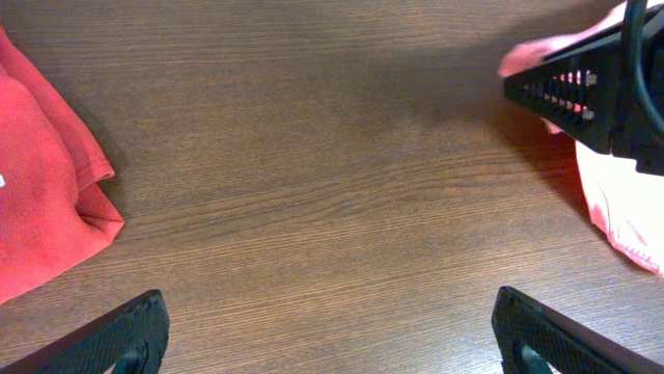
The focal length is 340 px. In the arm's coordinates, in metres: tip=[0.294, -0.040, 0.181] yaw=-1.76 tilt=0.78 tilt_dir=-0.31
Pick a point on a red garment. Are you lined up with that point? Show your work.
Red garment: at (60, 219)
Going straight down, the gripper lands at: (302, 300)
Error right in the picture ≈ -0.180 m
Error up in the picture ≈ 0.053 m
Picture right, in the arm's axes = (cos(yaw), sin(yaw)) = (cos(-1.76), sin(-1.76)) = (-0.188, -0.982)
Picture up, in the arm's axes = (-sin(yaw), cos(yaw)) = (0.982, -0.188)
Move = error right * picture right + error up * picture up = -0.180 * (-0.188, -0.982) + 0.053 * (0.982, -0.188) = (0.086, 0.167) m
Goal = tip + move = (0.294, -0.040) + (0.086, 0.167) = (0.380, 0.127) m
Distance to move = sqrt(0.086^2 + 0.167^2) = 0.188 m
Lined up (within 0.02 m)? 0.188 >= 0.02, so no
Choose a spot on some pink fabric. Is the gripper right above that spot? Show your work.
Pink fabric: at (624, 191)
Going straight down, the gripper lands at: (302, 300)
Error right in the picture ≈ 0.332 m
Error up in the picture ≈ 0.110 m
Picture right, in the arm's axes = (cos(yaw), sin(yaw)) = (cos(-1.76), sin(-1.76)) = (-0.188, -0.982)
Picture up, in the arm's axes = (-sin(yaw), cos(yaw)) = (0.982, -0.188)
Move = error right * picture right + error up * picture up = 0.332 * (-0.188, -0.982) + 0.110 * (0.982, -0.188) = (0.046, -0.347) m
Goal = tip + move = (0.294, -0.040) + (0.046, -0.347) = (0.340, -0.387) m
Distance to move = sqrt(0.046^2 + (-0.347)^2) = 0.350 m
Lined up (within 0.02 m)? 0.350 >= 0.02, so no
